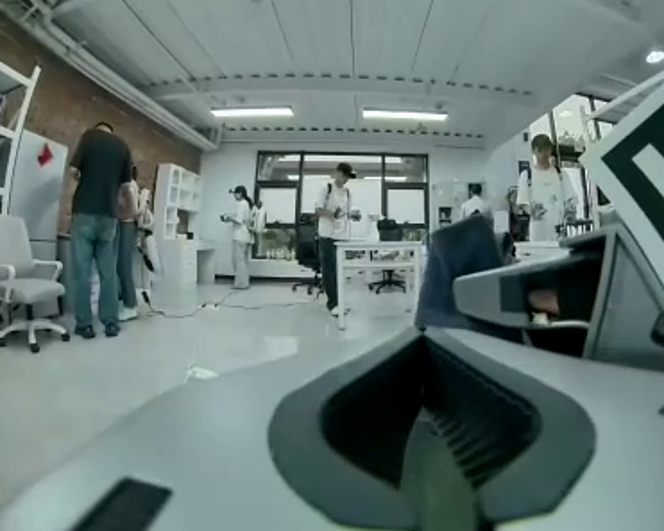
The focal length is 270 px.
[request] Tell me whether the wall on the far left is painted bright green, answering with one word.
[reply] No
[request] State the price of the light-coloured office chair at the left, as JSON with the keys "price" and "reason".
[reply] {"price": null, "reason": "The photo can't show what the chair cost."}
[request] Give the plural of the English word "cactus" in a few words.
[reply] Cacti or cactuses
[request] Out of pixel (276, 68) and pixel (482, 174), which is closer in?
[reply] pixel (276, 68)
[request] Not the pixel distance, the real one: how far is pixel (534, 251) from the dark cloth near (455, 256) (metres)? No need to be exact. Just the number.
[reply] 1.8
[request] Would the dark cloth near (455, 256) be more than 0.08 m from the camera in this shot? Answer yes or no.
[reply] yes
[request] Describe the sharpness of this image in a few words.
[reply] Soft and somewhat blurry
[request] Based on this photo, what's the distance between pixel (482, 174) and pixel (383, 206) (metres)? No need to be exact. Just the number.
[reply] 2.1
